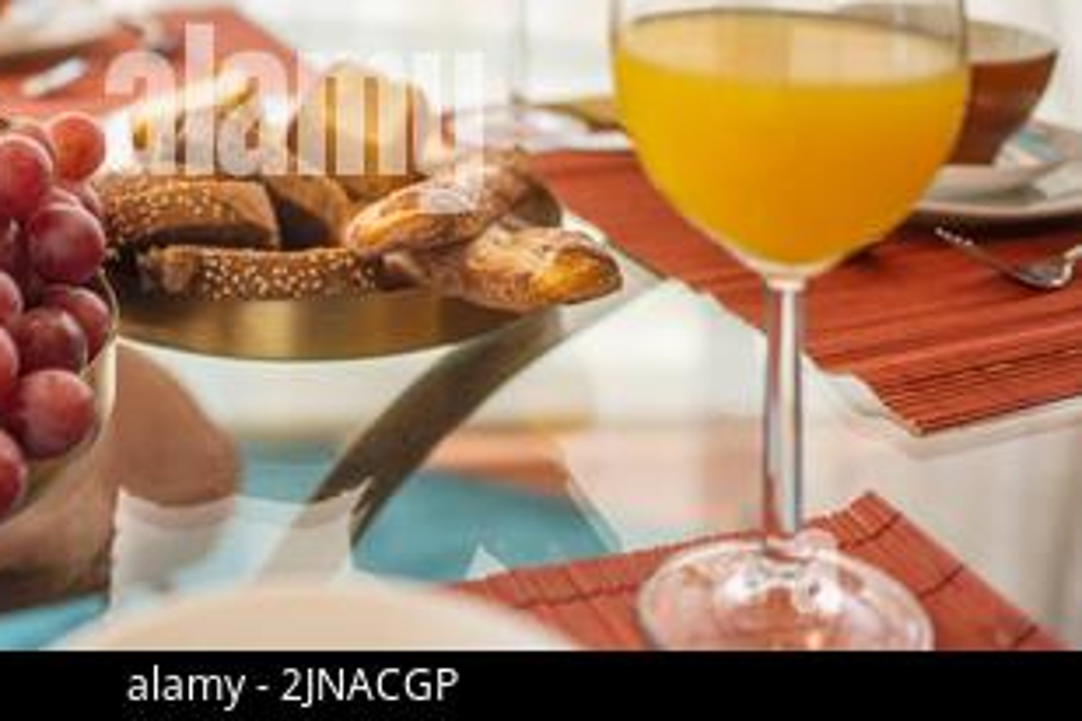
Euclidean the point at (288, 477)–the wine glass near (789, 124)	19.6 cm
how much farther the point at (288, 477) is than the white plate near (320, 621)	14.5 cm
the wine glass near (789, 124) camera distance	76.1 cm
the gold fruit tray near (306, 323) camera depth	94.1 cm
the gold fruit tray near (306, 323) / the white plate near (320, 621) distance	23.5 cm
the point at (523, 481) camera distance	86.1 cm
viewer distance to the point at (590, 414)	91.2 cm
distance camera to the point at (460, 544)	82.0 cm
